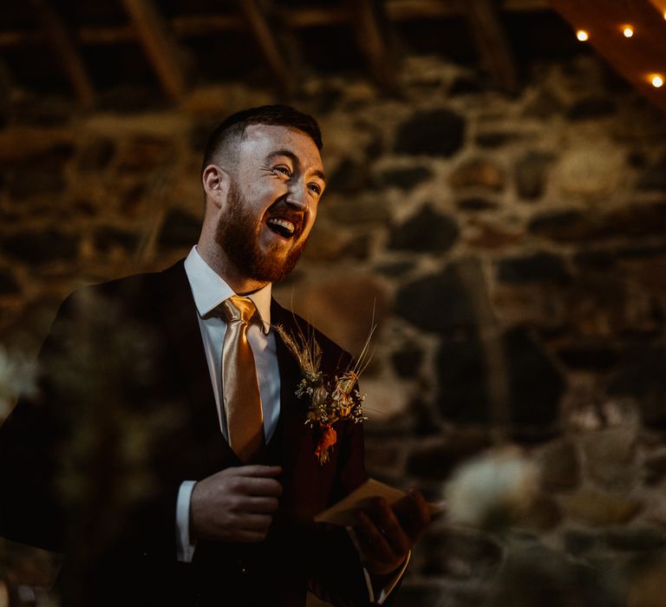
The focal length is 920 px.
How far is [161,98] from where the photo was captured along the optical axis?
3.68m

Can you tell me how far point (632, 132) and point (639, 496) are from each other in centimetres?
128

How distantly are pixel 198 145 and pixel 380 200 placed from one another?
764 mm

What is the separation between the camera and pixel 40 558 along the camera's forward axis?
3.27 meters

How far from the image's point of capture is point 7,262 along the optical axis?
3.64m

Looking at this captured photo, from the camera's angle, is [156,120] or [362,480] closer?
[362,480]

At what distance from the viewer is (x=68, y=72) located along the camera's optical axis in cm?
352

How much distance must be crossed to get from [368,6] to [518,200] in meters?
0.88

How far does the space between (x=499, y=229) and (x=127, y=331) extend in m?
2.41

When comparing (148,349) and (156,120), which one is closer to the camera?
(148,349)

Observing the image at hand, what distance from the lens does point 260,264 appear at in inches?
61.7

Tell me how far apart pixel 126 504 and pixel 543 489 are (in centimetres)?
244

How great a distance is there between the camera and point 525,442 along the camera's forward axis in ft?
10.3

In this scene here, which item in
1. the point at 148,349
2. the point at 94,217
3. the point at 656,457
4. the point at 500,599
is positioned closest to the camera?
the point at 500,599

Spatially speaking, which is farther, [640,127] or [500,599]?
[640,127]

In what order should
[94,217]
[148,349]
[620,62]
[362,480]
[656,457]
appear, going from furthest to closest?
[94,217] → [656,457] → [620,62] → [362,480] → [148,349]

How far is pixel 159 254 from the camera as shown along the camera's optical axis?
3564mm

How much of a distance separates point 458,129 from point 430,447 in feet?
3.90

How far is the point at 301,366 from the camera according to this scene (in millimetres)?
1616

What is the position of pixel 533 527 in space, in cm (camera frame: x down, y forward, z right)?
(76, 310, 68)

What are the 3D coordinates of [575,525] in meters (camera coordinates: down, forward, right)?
(0.75, 3.09, 0.82)

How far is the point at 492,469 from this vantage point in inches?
125

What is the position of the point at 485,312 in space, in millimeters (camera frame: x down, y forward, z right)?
(33, 3291, 547)
